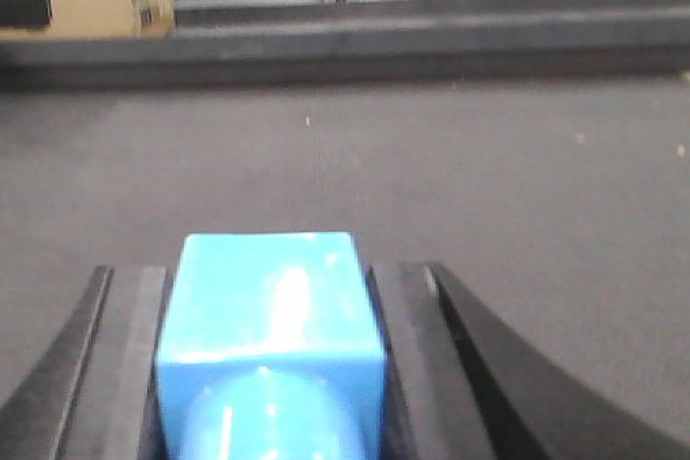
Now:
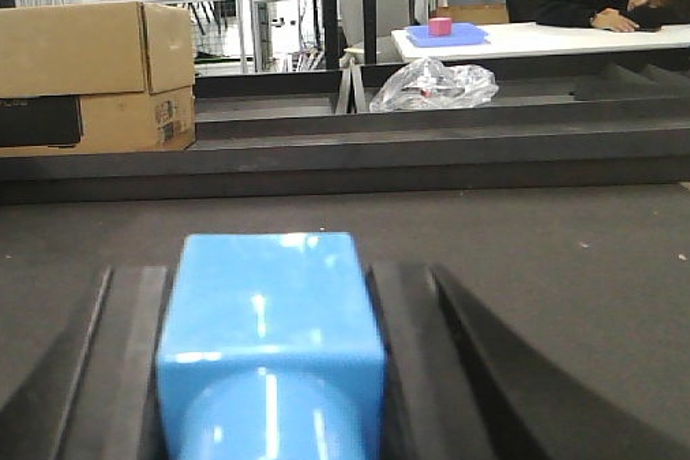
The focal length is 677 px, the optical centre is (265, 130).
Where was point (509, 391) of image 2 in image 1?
on the gripper
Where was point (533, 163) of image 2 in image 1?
[531, 52]
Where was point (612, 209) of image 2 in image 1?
[611, 101]
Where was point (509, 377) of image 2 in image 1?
on the gripper
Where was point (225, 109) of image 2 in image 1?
out of view
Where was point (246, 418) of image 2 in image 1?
moved
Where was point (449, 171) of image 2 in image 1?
[442, 61]
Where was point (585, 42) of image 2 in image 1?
out of view
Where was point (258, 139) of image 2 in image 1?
[241, 27]
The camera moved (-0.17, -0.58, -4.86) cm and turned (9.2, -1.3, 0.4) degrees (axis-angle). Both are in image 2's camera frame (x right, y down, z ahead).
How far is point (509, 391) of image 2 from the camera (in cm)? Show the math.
In image 1: it moves with the camera, so can't triangulate
Estimated depth: about 7.8 cm
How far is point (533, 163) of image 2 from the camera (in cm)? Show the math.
In image 1: (531, 52)
Lens distortion: small
Corrected for the turn = (531, 52) rotated by (-9.2, 1.3, -0.4) degrees = (547, 159)
Disparity in x = 547 - 533 = 14 px
Pixels from centre = 547 - 265 = 282 px
Depth = (focal length * move right - pixels from centre * move ahead) / disparity = (677 * (-0.17) - 282 * (-4.86)) / 14 = (-115.09 - (-1370.52)) / 14 = 1255.43 / 14 = 89.7 cm
